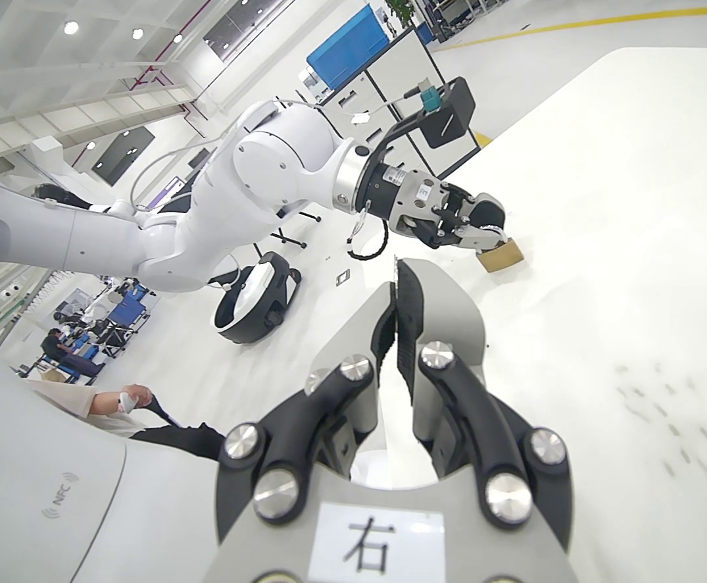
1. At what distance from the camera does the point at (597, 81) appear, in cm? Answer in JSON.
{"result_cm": 43.5}
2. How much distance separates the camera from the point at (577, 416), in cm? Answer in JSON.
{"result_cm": 21.1}
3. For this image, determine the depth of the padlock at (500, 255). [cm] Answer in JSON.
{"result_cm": 33.7}
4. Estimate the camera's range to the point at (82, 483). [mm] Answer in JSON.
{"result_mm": 281}
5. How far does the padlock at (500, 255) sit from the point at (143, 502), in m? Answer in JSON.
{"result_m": 0.437}
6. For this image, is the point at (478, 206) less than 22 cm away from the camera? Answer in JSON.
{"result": false}
